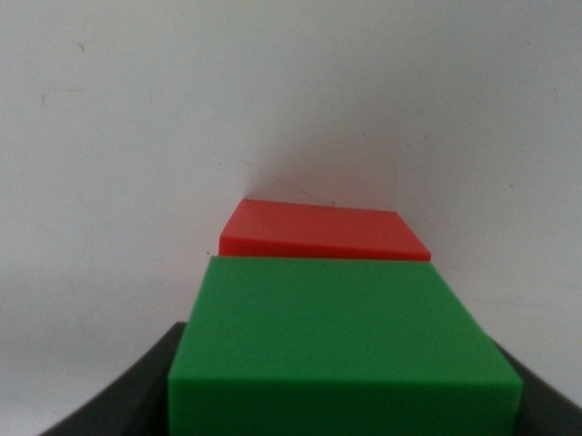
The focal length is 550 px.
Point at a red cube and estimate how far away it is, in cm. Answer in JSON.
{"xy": [323, 231], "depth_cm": 14.1}
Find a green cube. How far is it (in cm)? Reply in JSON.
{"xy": [340, 344], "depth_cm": 8.8}
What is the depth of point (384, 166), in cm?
16.9
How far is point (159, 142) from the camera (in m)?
0.169
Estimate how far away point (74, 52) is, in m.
0.164
